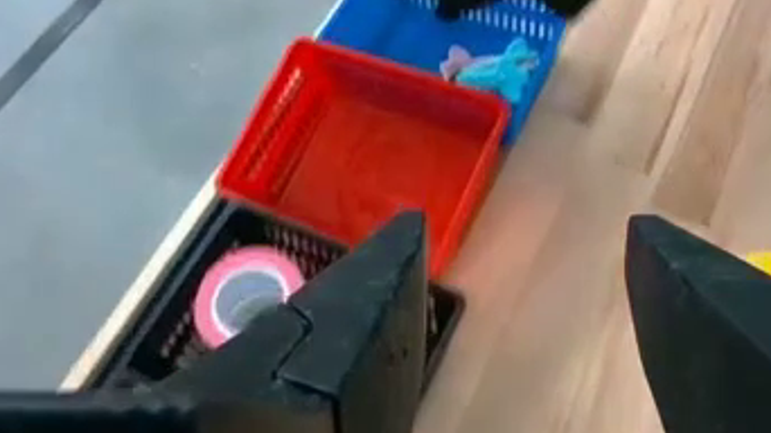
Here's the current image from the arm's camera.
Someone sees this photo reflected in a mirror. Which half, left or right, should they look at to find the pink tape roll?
right
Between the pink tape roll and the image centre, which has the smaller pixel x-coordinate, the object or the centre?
the object
